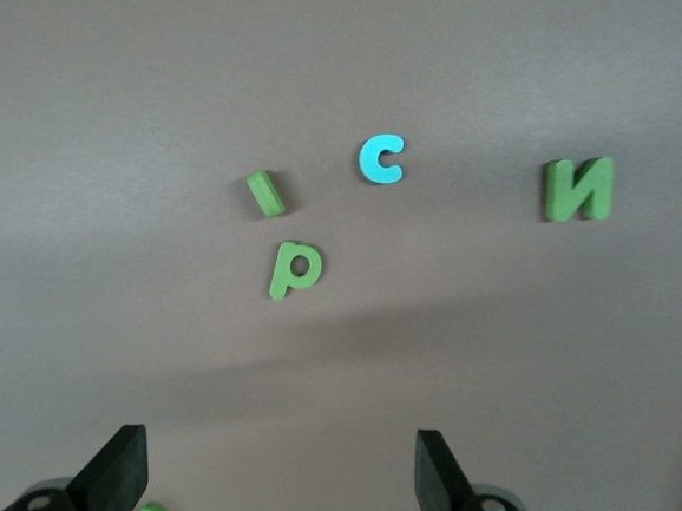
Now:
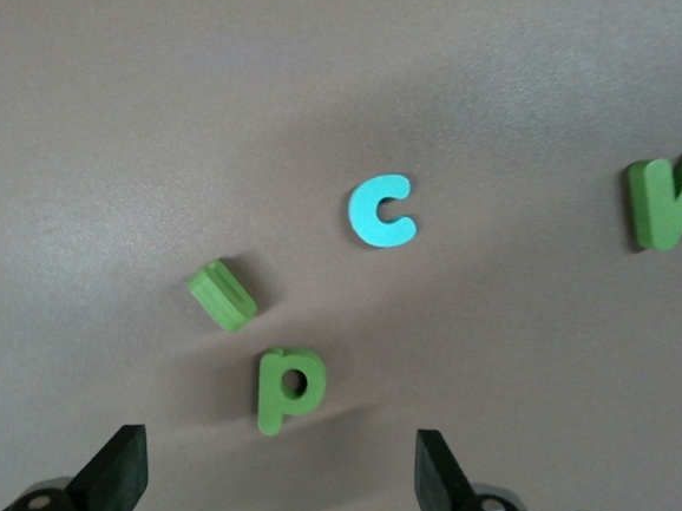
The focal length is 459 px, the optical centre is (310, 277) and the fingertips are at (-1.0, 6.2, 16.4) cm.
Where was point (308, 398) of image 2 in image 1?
[307, 277]
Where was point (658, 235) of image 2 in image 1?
[558, 210]
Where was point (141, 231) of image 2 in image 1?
[215, 142]
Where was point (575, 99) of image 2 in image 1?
[522, 110]
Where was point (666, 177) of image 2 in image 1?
[569, 172]
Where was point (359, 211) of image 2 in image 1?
[366, 156]
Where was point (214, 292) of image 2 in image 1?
[263, 186]
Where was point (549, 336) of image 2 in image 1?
[478, 269]
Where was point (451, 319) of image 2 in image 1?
[415, 242]
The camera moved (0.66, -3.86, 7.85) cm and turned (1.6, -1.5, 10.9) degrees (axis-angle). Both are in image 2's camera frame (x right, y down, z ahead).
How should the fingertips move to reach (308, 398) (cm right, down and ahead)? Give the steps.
In image 1: (307, 277)
Lens distortion: small
Corrected for the turn = (307, 277) rotated by (-1.6, 1.5, -10.9) degrees = (320, 289)
Disparity in y = 289 - 398 = -109 px
Pixels from centre = 289 - 277 = 12 px
Depth = (focal length * move down - pixels from centre * move ahead) / disparity = (459 * (-3.86) - 12 * 7.85) / (-109) = (-1771.74 - 94.2) / (-109) = -1865.94 / (-109) = 17.1 cm
Right of the camera = (x - centre x) * depth / focal length = (308 - 310) * 17.1 / 459 = -0.1 cm
Down from the camera = (y - centre y) * depth / focal length = (398 - 277) * 17.1 / 459 = 4.5 cm
Offset = (right, down, depth) - fingertips = (-0.1, 4.5, 17.1) - (-1.0, 6.2, 16.4) = (0.9, -1.7, 0.7) cm
Between the fingers? maybe
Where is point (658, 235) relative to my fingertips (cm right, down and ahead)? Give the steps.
In image 1: (558, 210)
Lens distortion: small
Corrected for the turn = (558, 210) rotated by (-1.6, 1.5, -10.9) degrees = (556, 175)
Disparity in x = 556 - 658 = -102 px
Pixels from centre = 556 - 310 = 246 px
Depth = (focal length * move right - pixels from centre * move ahead) / disparity = (459 * 0.66 - 246 * 7.85) / (-102) = (302.94 - 1931.1) / (-102) = -1628.16 / (-102) = 16.0 cm
Right of the camera: about 12.3 cm
Down from the camera: about -1.5 cm
Offset = (right, down, depth) - fingertips = (12.3, -1.5, 16.0) - (-1.0, 6.2, 16.4) = (13.3, -7.7, -0.4) cm
Between the fingers? no
